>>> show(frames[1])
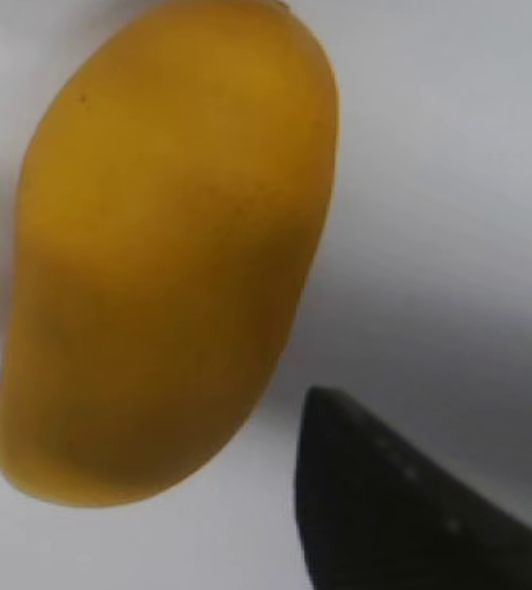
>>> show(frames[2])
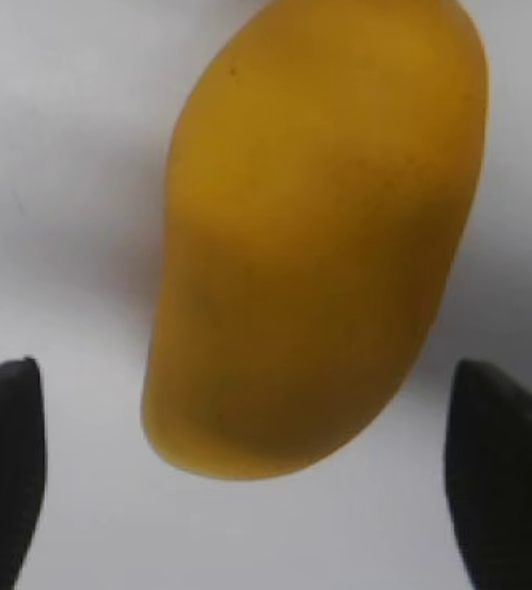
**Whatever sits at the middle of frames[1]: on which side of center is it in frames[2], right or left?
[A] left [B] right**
B

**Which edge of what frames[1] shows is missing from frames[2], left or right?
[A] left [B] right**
B

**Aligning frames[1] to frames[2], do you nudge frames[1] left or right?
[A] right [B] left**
A

